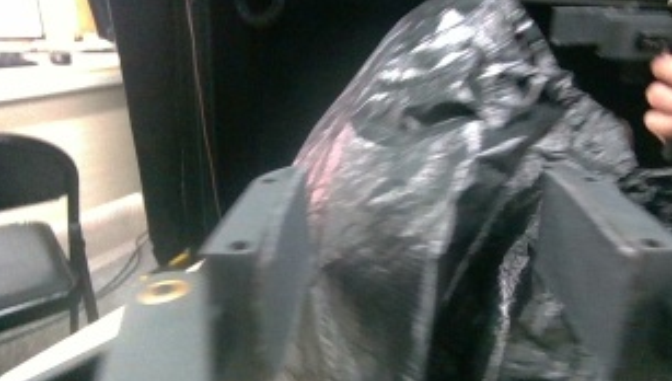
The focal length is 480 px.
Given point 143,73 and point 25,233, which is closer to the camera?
point 25,233

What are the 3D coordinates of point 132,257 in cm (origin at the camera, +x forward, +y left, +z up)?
(187.1, 76.0, -24.9)

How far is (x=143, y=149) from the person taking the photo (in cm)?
152.0

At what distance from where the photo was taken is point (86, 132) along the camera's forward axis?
5.555 ft

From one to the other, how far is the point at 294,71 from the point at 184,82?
350 mm

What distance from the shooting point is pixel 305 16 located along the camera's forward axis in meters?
1.486

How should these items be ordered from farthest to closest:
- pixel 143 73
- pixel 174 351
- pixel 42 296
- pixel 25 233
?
pixel 143 73
pixel 25 233
pixel 42 296
pixel 174 351

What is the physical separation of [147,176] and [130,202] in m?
0.393

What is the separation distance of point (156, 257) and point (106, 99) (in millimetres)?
578

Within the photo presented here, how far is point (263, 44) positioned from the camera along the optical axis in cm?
162.0

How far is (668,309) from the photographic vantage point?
65 millimetres

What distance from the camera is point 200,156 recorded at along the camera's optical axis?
5.436 feet

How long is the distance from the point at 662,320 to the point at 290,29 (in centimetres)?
157.9

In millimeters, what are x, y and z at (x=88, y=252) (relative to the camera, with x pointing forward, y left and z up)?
(1804, 886, -223)

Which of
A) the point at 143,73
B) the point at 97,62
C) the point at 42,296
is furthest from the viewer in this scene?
the point at 97,62

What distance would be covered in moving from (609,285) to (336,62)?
1.474m

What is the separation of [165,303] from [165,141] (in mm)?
1595

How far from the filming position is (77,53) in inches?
71.59

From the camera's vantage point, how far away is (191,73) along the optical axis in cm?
155.5

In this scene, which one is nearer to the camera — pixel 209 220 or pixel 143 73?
pixel 143 73

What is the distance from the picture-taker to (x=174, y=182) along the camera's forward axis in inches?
64.23

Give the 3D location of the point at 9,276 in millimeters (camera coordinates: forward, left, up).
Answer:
(1069, 684, -181)

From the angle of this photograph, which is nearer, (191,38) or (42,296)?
(42,296)
